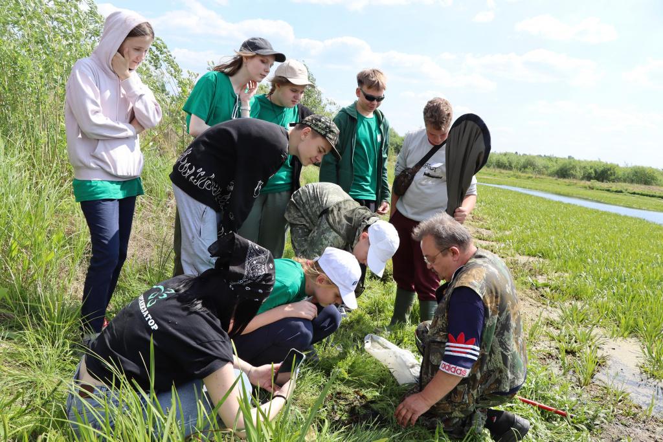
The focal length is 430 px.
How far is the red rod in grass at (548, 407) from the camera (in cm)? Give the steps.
Opposite edges: (517, 398), (574, 417)
True size ≈ 37.0 cm
Size in the image = √((574 - 517)² + (417 - 398)²) = 60 px
Depth = focal length × true size / size in the image = 430 × 37.0 / 60 = 265.2 cm
